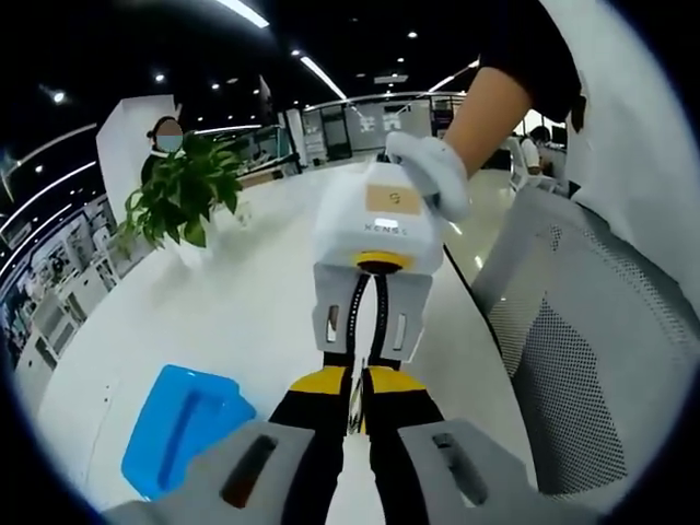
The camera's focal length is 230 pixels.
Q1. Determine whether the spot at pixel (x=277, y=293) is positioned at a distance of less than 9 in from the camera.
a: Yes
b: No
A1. b

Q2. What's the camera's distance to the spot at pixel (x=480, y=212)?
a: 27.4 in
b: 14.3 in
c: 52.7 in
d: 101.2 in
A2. d

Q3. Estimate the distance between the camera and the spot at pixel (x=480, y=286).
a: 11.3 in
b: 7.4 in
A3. a

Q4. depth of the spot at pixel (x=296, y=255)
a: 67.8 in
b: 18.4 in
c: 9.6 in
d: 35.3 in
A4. b

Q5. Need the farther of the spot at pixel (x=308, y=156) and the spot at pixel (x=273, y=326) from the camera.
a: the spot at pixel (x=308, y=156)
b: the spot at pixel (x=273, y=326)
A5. a

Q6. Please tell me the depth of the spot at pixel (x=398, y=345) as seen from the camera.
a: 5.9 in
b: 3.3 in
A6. a

